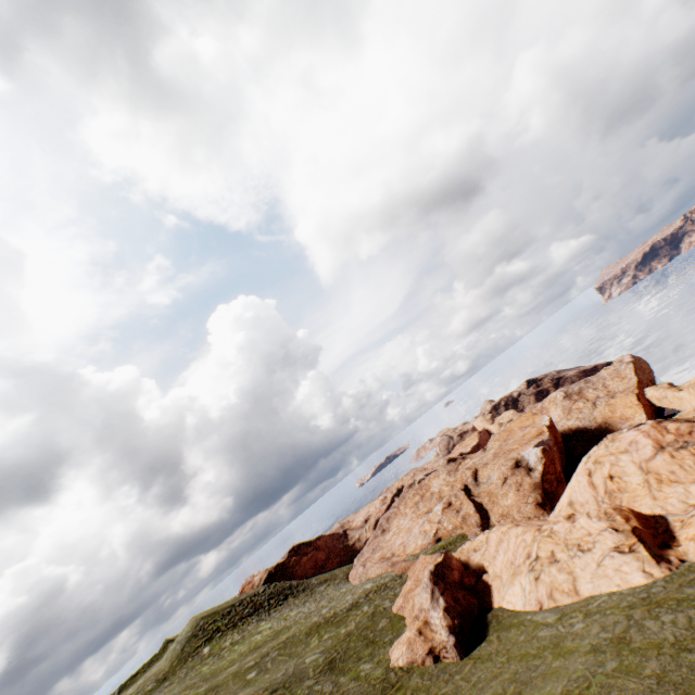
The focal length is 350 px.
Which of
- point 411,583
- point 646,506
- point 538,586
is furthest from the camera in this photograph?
point 411,583

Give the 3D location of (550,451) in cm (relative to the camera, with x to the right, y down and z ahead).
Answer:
(2360, 1209, 4050)

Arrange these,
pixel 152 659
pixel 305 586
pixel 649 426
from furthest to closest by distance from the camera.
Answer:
pixel 152 659, pixel 305 586, pixel 649 426

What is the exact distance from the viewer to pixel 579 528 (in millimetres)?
20625

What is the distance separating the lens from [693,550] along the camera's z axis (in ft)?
53.5

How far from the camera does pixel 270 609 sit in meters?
46.7

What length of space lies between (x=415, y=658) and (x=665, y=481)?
1905 centimetres

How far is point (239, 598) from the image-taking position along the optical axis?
53406mm

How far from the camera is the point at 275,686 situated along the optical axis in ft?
71.4

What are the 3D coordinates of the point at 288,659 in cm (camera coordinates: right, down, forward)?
(-464, 2450, 2727)

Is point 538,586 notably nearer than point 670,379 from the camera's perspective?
Yes

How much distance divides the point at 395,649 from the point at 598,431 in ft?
171

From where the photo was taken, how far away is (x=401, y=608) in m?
27.4

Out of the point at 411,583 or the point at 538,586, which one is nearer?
the point at 538,586

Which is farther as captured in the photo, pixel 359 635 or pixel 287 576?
pixel 287 576

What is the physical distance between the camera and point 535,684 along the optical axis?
1277 centimetres

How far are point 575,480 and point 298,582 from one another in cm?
4371

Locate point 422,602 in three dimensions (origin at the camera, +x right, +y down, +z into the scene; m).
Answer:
(5.16, 17.42, 23.77)

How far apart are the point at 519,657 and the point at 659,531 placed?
10121 millimetres

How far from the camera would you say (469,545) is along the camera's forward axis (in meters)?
32.3

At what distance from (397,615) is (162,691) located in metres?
31.3

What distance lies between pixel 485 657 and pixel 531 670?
13.2ft

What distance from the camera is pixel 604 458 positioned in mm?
26250
